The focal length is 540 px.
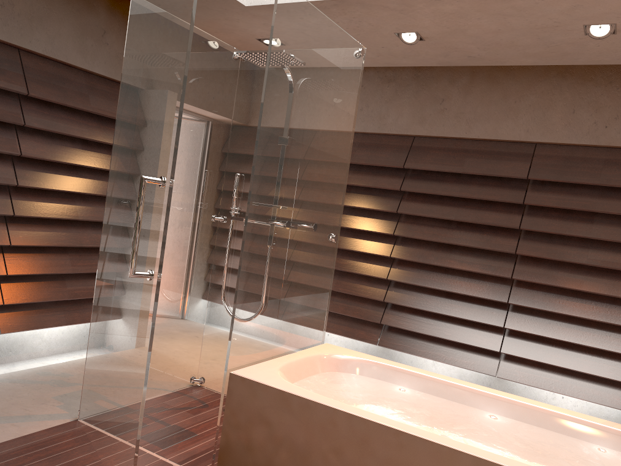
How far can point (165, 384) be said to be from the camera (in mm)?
3346

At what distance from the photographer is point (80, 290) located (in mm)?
3950

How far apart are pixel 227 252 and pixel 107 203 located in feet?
3.02

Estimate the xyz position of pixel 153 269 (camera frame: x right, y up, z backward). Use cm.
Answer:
(-61, -14, -213)

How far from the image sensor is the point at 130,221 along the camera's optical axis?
2.41 m

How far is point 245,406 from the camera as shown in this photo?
2.32 m

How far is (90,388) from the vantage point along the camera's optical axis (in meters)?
2.69

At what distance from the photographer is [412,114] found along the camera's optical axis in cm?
460

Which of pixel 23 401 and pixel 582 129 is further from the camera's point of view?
pixel 582 129

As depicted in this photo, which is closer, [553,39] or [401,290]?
[553,39]

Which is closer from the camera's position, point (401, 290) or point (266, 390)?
point (266, 390)

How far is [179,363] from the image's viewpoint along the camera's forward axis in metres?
3.43

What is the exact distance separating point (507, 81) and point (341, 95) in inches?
76.5

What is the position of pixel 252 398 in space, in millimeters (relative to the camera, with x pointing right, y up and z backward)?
(-246, -700, -2306)

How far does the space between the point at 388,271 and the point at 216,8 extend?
2.44 m

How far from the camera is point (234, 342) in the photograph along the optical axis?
240cm

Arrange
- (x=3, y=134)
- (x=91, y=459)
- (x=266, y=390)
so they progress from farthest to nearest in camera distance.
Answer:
(x=3, y=134)
(x=91, y=459)
(x=266, y=390)

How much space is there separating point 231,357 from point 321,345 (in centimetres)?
79

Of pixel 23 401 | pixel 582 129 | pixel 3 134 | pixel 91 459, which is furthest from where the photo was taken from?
pixel 582 129

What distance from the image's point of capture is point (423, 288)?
4.51 m

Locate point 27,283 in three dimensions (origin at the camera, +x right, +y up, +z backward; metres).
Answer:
(-1.88, -0.34, -3.63)

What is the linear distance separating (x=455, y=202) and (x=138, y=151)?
2772 millimetres

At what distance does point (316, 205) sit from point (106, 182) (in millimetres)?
1965
